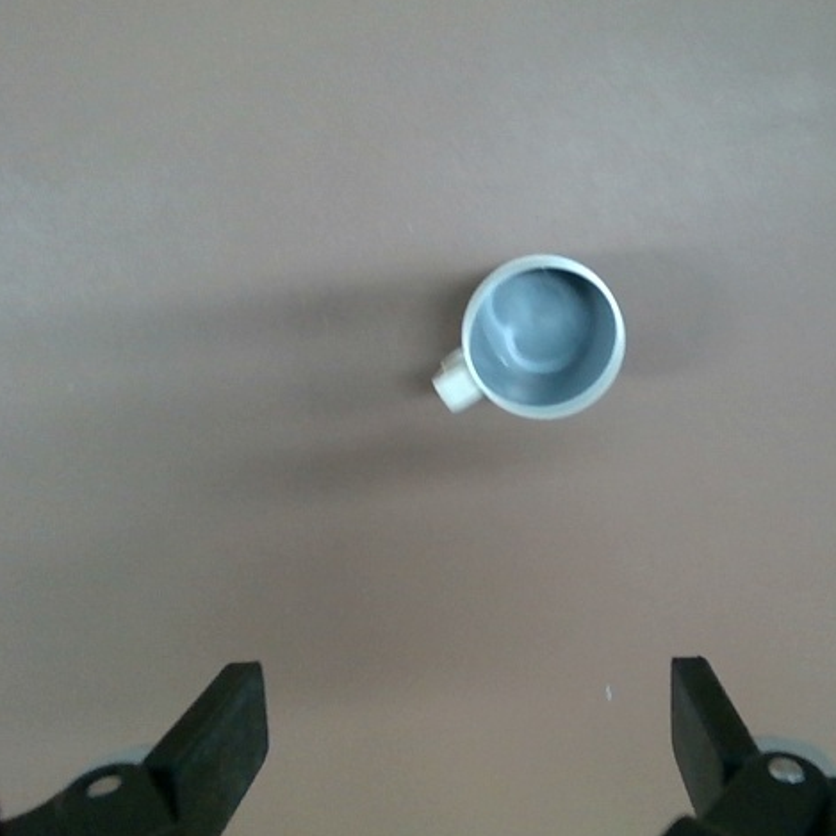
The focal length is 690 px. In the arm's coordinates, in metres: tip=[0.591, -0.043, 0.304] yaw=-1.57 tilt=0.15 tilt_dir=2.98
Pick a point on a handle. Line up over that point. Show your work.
Handle: at (453, 384)
Spot straight below the gripper: (505, 388)
Error right in the image ≈ -0.026 m
Error up in the image ≈ 0.019 m
Image right, in the arm's axes = (cos(yaw), sin(yaw)) = (cos(-1.57), sin(-1.57)) = (0.001, -1.000)
Image up, in the arm's axes = (-sin(yaw), cos(yaw)) = (1.000, 0.001)
Move = error right * image right + error up * image up = -0.026 * (0.001, -1.000) + 0.019 * (1.000, 0.001) = (0.019, 0.026) m
New position = tip + move = (0.591, -0.043) + (0.019, 0.026) = (0.610, -0.017) m
Distance to move = sqrt(0.019^2 + 0.026^2) = 0.032 m
Already lined up (within 0.02 m)? 0.032 >= 0.02, so no
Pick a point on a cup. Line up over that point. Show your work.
Cup: at (540, 334)
Spot straight below the gripper: (505, 388)
Error right in the image ≈ 0.024 m
Error up in the image ≈ 0.036 m
Image right, in the arm's axes = (cos(yaw), sin(yaw)) = (cos(-1.57), sin(-1.57)) = (0.001, -1.000)
Image up, in the arm's axes = (-sin(yaw), cos(yaw)) = (1.000, 0.001)
Move = error right * image right + error up * image up = 0.024 * (0.001, -1.000) + 0.036 * (1.000, 0.001) = (0.036, -0.024) m
New position = tip + move = (0.591, -0.043) + (0.036, -0.024) = (0.627, -0.067) m
Distance to move = sqrt(0.036^2 + (-0.024)^2) = 0.043 m
Already lined up (within 0.02 m)? 0.043 >= 0.02, so no
